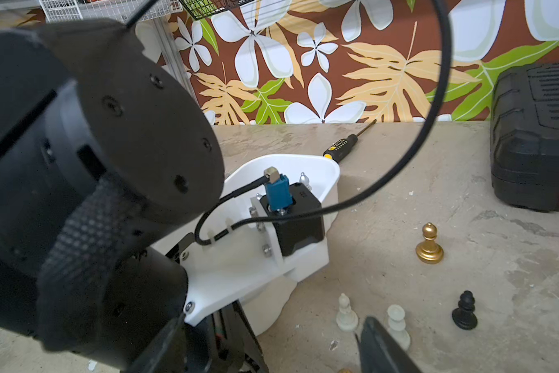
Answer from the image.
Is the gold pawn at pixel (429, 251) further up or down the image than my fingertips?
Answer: Up
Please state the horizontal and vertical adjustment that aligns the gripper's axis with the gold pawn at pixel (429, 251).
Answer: Right by 16 centimetres and down by 10 centimetres
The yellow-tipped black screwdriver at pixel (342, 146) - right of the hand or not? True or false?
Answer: True
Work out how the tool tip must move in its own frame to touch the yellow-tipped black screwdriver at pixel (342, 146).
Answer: Right by 12 centimetres, down by 9 centimetres and forward by 40 centimetres
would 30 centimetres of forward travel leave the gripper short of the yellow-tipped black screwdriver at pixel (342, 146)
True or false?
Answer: True
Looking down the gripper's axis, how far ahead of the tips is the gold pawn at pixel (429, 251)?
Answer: 16 centimetres
